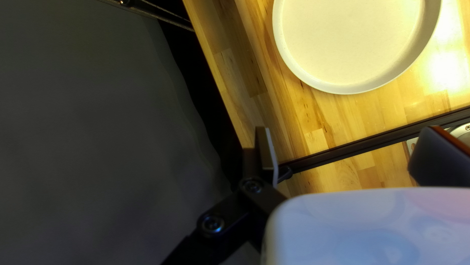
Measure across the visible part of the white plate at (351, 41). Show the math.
Real size ≈ 22.5 cm
Edge pixels: (277, 47), (424, 47)
Size in pixels = 424 - 277 = 147 px
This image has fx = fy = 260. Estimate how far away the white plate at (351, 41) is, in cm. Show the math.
Distance = focal length · real size / size in pixels = 260 · 22.5 / 147 = 39.8 cm
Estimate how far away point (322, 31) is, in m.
0.432
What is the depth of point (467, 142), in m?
0.424
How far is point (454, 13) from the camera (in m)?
0.403
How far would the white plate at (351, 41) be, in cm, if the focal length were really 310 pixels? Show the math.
Distance = focal length · real size / size in pixels = 310 · 22.5 / 147 = 47.4 cm
